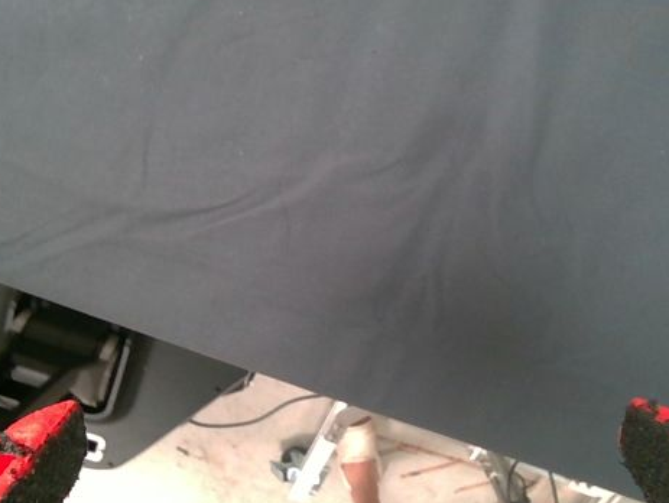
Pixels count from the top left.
Query: The spot at 192,271 is how far from the camera?
[A] 142 mm [B] 286 mm [C] 70 mm
Result: [B]
Query: I want to know how far the spot at 5,171 is from the camera.
[A] 269 mm [B] 139 mm
Result: [A]
Query: Relative to the spot at 422,210, how far back does the spot at 603,467 sit?
[A] 53 mm [B] 36 mm
Result: [A]
Query: Estimate how far from the lens the spot at 620,175 is.
[A] 264 mm [B] 1146 mm [C] 550 mm
Result: [A]
Query: camera to the spot at 177,311 distance pls
[A] 176 mm [B] 487 mm [C] 293 mm [D] 810 mm
Result: [C]
Query: Give me the range from the camera to the spot at 123,113.
[A] 371 mm [B] 258 mm [C] 180 mm
Result: [B]
